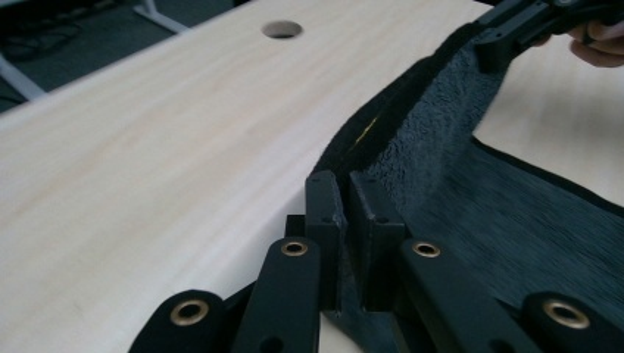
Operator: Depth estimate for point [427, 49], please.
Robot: 0.372 metres
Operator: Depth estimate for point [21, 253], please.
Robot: 0.194 metres
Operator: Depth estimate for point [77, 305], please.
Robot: 0.175 metres
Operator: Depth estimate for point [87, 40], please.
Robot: 1.647 metres
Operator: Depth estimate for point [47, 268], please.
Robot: 0.188 metres
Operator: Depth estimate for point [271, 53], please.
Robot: 0.354 metres
